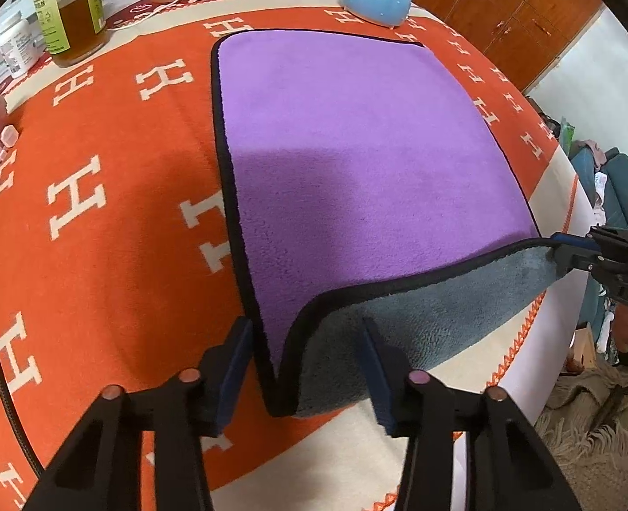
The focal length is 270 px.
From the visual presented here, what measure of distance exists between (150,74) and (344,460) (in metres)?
0.31

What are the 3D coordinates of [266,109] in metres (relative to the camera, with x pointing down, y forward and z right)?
(-0.100, 0.166, -0.032)

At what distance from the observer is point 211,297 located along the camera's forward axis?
127 millimetres

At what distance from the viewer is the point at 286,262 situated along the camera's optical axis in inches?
5.41

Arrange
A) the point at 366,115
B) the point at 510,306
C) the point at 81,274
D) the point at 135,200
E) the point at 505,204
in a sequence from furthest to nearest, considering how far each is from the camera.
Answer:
the point at 505,204
the point at 366,115
the point at 510,306
the point at 135,200
the point at 81,274

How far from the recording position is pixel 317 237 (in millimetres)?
146

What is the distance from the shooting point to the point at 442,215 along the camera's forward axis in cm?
17.8

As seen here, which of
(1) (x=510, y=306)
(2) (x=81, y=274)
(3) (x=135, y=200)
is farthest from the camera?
(1) (x=510, y=306)

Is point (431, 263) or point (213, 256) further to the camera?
point (431, 263)

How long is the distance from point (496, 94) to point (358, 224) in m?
0.41

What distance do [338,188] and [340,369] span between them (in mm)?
101

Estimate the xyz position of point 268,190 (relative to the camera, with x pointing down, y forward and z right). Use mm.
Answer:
(-36, 147, -25)

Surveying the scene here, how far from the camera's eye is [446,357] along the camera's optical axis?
0.13 metres

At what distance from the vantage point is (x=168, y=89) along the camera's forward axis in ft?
0.53

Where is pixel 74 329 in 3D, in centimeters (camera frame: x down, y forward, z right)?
(4.0, 10.0, -12.7)

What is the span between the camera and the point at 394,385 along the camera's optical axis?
3.07 inches

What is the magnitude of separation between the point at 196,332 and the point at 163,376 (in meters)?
0.03

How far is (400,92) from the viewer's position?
214 millimetres

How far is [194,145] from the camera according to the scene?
15.1 centimetres

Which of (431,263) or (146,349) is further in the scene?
(431,263)

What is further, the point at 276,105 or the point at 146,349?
the point at 276,105

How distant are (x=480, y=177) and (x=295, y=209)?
180 mm

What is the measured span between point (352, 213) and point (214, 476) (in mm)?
165
